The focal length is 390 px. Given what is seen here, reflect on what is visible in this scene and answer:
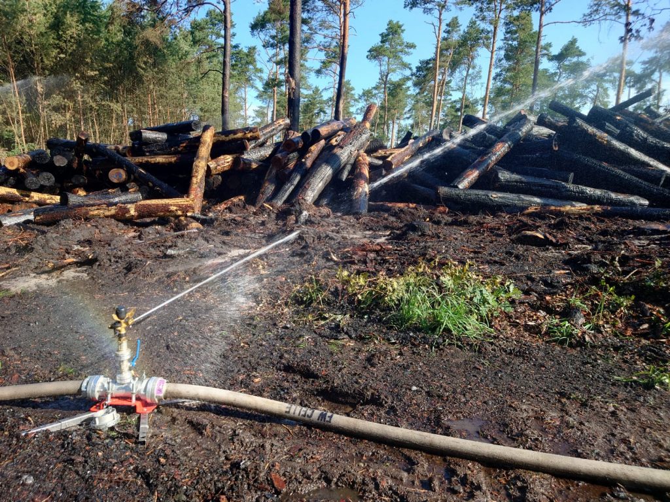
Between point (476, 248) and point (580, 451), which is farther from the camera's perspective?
point (476, 248)

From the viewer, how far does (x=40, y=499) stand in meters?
1.78

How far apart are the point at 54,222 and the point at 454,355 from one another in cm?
723

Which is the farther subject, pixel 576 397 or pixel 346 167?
pixel 346 167

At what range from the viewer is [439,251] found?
17.0ft

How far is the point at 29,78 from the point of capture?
15797mm

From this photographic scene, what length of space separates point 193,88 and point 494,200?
25.6m

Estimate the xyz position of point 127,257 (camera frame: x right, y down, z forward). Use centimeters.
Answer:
(-296, 10, 561)

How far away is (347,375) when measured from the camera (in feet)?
9.62

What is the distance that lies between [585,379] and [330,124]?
8996 mm

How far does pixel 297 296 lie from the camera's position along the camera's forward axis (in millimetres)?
4309

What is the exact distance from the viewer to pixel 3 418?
2342mm

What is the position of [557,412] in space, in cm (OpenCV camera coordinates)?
(139, 100, 245)

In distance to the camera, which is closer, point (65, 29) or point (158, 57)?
point (65, 29)

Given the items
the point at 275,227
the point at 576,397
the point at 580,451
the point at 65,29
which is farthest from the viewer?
the point at 65,29

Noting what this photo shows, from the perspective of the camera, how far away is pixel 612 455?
2.07 m

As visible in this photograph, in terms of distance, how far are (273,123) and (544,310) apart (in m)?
9.84

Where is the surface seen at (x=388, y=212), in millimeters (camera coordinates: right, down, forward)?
(1139, -818, 8398)

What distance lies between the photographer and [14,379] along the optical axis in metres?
2.79

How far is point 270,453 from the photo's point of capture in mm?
2123

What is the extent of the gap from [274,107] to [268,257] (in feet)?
97.1

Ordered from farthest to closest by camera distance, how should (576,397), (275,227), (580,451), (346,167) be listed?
(346,167) > (275,227) > (576,397) > (580,451)

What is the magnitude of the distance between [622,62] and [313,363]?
82.2ft
